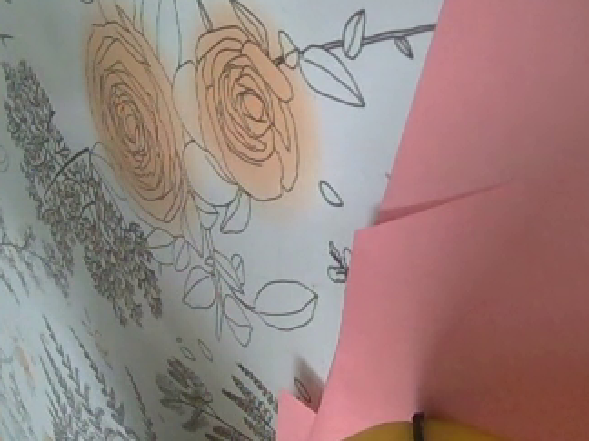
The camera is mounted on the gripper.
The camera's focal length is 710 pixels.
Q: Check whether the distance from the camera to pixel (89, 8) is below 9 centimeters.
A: no
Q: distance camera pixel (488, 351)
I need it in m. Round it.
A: Estimated at 0.08 meters.
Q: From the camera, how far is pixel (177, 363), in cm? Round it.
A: That's 16 centimeters.
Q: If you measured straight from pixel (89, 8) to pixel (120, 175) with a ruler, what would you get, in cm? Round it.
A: About 3 centimeters apart.
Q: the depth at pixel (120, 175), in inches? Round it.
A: Approximately 6 inches.
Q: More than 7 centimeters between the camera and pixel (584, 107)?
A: no
